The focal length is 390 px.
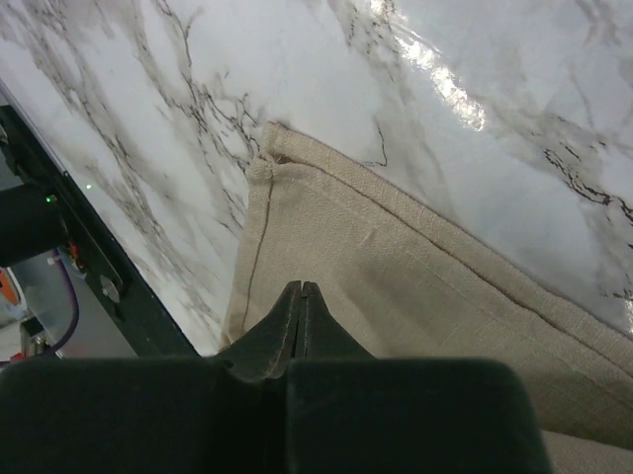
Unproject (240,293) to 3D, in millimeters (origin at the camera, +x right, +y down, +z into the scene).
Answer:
(-46, 32, 230)

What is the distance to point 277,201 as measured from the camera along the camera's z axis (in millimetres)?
179

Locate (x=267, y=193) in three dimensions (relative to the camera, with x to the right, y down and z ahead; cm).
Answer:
(-2.4, -2.1, 17.9)

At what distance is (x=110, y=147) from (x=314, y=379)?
0.916 ft

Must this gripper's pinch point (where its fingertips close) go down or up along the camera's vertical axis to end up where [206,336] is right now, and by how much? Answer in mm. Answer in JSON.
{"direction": "down", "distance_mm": 55}

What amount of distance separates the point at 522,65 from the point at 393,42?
0.039 meters

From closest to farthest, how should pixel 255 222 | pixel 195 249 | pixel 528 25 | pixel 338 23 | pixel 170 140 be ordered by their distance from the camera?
pixel 528 25 → pixel 338 23 → pixel 255 222 → pixel 170 140 → pixel 195 249

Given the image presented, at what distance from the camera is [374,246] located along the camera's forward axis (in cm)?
15.5

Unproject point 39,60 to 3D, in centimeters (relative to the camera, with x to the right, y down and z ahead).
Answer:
(-19.9, -12.7, 27.3)

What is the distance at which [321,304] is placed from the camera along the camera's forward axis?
118 mm

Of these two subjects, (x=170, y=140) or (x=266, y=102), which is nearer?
(x=266, y=102)

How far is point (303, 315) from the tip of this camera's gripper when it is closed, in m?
0.042

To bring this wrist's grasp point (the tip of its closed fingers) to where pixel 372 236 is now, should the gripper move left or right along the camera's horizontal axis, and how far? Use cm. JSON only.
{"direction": "right", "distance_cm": 2.7}

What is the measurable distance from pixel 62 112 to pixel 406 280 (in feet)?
0.927

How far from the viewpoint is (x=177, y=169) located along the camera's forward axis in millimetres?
223

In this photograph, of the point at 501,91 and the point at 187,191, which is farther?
the point at 187,191

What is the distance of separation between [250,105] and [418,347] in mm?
126

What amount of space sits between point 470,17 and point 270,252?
133 millimetres

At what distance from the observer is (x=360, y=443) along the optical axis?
0.097 ft

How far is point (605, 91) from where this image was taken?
94 millimetres

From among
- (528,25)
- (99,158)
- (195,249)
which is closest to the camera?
(528,25)

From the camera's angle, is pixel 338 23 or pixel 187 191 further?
pixel 187 191

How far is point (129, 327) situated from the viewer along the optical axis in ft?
1.294

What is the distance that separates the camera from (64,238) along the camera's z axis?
35.7 centimetres

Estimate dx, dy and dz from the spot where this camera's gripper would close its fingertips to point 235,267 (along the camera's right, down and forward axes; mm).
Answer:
(-41, -4, 73)

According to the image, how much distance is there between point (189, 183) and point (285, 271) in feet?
0.257

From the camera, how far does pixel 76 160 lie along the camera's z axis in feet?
1.008
